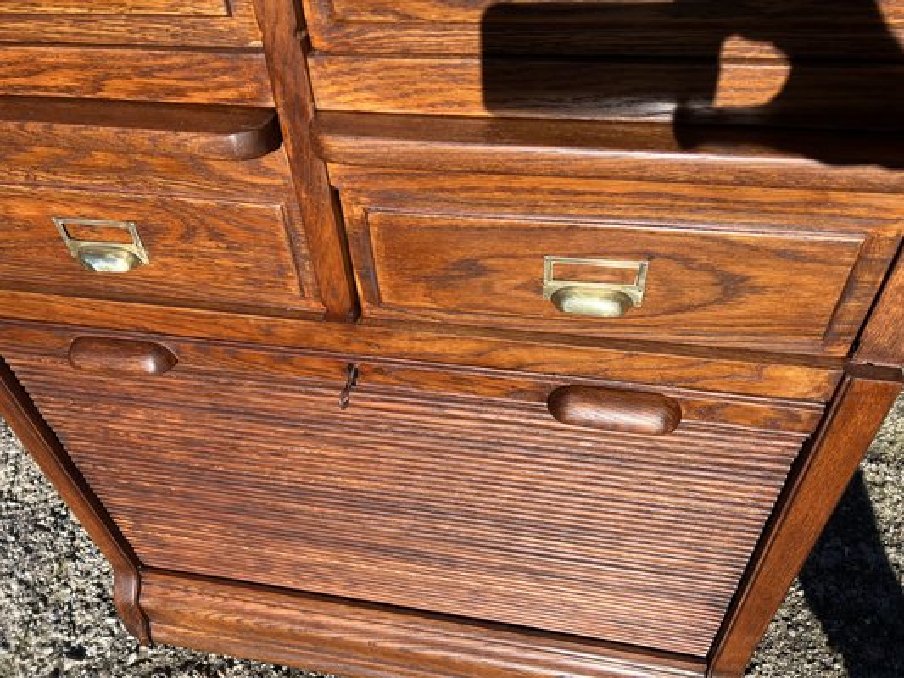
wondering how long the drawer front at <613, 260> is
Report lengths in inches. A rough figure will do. 15in.
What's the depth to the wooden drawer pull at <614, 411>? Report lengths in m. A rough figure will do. 0.99m.
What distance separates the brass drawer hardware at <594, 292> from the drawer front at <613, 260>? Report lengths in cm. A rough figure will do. 3cm.
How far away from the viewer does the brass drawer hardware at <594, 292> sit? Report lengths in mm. 915mm.
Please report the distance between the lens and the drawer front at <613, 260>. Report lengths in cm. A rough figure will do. 89cm.
